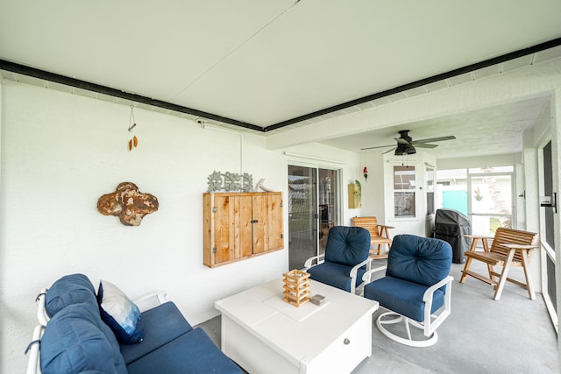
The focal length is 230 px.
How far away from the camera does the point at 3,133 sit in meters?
1.72

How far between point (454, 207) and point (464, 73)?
667 centimetres

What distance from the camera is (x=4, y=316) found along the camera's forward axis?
67.9 inches

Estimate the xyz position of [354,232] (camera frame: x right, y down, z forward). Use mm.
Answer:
(1046, 644, 3252)

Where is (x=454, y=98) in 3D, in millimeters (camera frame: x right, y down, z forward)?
(1442, -733, 1908)

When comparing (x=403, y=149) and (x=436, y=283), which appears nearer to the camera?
(x=436, y=283)

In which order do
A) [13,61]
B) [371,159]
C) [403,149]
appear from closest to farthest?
[13,61]
[403,149]
[371,159]

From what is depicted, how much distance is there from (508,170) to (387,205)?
12.2ft

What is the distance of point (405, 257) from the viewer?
2760 millimetres

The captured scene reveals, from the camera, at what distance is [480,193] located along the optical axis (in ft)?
20.9

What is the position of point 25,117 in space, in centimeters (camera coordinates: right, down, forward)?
(-200, -54, 181)

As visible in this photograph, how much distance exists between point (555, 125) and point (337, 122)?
1671 mm

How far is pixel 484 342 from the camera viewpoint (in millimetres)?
2320

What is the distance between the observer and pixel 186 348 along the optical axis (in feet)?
5.27

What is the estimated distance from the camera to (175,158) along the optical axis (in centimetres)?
262

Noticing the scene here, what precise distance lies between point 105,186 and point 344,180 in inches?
169

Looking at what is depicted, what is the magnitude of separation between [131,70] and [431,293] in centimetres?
315

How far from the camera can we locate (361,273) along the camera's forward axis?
2955 mm

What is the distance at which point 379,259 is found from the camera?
5.11m

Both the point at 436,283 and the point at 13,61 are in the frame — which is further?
the point at 436,283

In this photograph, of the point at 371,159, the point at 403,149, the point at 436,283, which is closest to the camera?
the point at 436,283

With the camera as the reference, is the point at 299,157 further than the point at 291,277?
Yes

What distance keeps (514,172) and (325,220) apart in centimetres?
519
